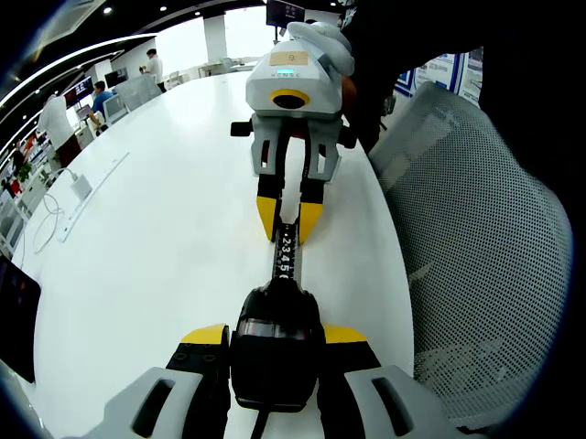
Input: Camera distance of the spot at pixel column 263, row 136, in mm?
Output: Estimated at 173 mm.
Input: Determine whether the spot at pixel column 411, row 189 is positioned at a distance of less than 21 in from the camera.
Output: Yes.
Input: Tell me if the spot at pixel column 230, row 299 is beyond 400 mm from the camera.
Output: No.
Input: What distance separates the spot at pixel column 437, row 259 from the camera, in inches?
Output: That's 6.8 in.
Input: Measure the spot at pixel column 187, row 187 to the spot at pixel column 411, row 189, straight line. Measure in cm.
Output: Around 33.8 cm.
